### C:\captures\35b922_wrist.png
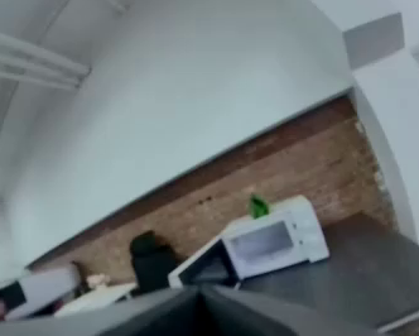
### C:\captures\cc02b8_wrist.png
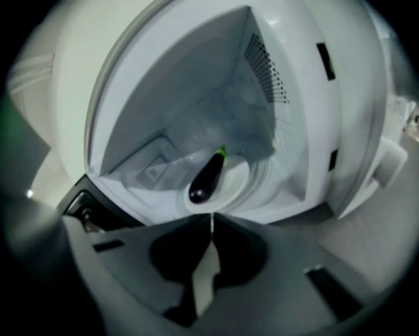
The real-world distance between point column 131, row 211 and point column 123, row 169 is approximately four inches.
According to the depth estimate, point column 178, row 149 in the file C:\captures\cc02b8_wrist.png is fifteen inches from the camera.
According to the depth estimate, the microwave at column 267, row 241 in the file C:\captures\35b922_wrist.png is forty inches from the camera.
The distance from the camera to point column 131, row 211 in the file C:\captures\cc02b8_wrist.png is six inches.
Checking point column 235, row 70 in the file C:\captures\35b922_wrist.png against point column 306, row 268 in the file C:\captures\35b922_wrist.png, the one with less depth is point column 306, row 268 in the file C:\captures\35b922_wrist.png.
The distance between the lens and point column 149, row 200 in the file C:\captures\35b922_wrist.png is fifty-seven inches.
